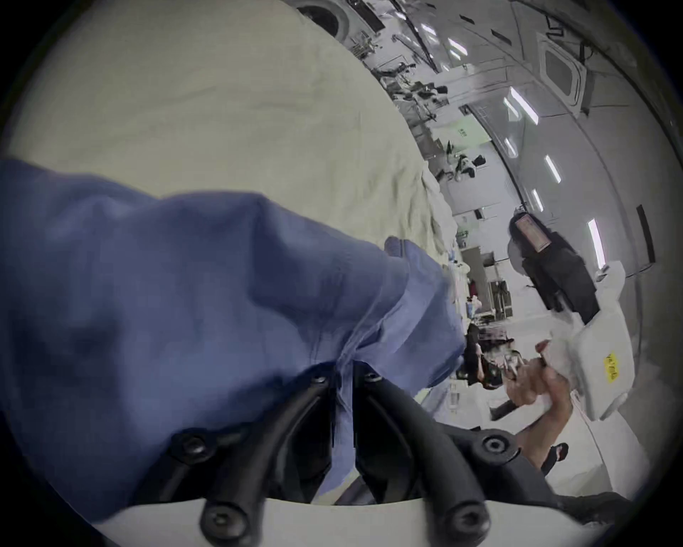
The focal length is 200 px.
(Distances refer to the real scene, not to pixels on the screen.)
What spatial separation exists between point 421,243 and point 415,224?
0.033 m

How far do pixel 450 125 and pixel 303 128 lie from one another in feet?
19.173

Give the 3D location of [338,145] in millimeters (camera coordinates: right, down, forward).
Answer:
(-3, -131, 179)

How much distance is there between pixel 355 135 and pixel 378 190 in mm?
80

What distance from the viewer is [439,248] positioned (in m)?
0.444

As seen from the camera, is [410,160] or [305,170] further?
[410,160]

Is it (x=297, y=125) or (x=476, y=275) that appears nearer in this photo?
(x=297, y=125)

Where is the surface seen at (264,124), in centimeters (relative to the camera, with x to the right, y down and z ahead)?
(-5.3, -10.2, 10.6)

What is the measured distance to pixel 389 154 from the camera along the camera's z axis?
12.29 inches

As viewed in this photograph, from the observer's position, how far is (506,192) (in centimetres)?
339.3

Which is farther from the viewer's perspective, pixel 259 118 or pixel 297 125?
pixel 297 125

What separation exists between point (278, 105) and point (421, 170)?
1.770ft

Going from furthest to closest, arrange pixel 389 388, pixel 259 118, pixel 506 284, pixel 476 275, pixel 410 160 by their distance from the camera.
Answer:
pixel 506 284, pixel 476 275, pixel 410 160, pixel 259 118, pixel 389 388

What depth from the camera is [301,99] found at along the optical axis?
14.3cm

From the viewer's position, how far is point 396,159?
0.338 m

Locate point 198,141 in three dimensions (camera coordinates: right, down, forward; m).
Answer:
(-0.073, -0.067, 0.071)

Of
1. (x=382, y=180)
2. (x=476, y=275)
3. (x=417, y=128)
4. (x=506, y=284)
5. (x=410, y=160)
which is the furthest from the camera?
(x=417, y=128)

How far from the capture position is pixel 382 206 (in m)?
0.233

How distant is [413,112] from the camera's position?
3.537 m

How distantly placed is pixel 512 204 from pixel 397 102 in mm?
3355

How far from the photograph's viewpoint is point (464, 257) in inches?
122.39

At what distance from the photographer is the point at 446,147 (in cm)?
350.2

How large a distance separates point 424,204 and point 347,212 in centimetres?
32.1
